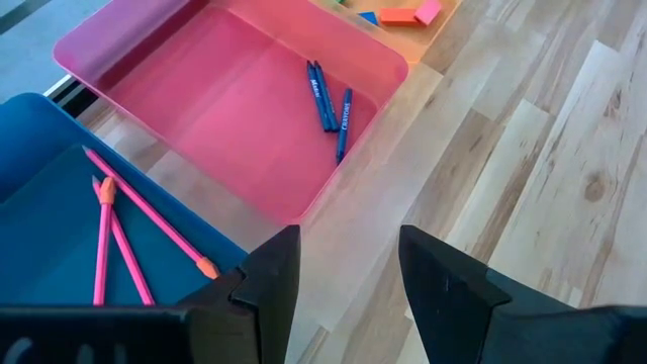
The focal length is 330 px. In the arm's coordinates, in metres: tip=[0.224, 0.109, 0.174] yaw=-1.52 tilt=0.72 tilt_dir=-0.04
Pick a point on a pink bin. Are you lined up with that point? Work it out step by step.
Pink bin: pixel (233, 111)
Spot straight below the gripper: (321, 285)
Error right in the picture ~ -0.091 m
Error up in the picture ~ 0.169 m
Picture right, in the arm's axes = (cos(yaw), sin(yaw)) = (cos(-1.52), sin(-1.52)) = (0.051, -0.999)
Picture up, in the arm's axes = (-sin(yaw), cos(yaw)) = (0.999, 0.051)
Move = error right * picture right + error up * picture up = -0.091 * (0.051, -0.999) + 0.169 * (0.999, 0.051) = (0.164, 0.100) m
New position = tip + move = (0.224, 0.109) + (0.164, 0.100) = (0.388, 0.209) m
Distance to move = sqrt(0.164**2 + 0.100**2) = 0.192 m
Lined up (within 0.02 m)? 0.192 >= 0.02, so no
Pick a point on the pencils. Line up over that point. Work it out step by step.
Pencils: pixel (124, 248)
Spot straight below the gripper: (321, 285)
Error right in the picture ~ -0.169 m
Error up in the picture ~ 0.029 m
Picture right, in the arm's axes = (cos(yaw), sin(yaw)) = (cos(-1.52), sin(-1.52)) = (0.051, -0.999)
Picture up, in the arm's axes = (-sin(yaw), cos(yaw)) = (0.999, 0.051)
Move = error right * picture right + error up * picture up = -0.169 * (0.051, -0.999) + 0.029 * (0.999, 0.051) = (0.020, 0.170) m
New position = tip + move = (0.224, 0.109) + (0.020, 0.170) = (0.244, 0.279) m
Distance to move = sqrt(0.020**2 + 0.170**2) = 0.171 m
Lined up to begin with (within 0.02 m)? 0.171 >= 0.02, so no
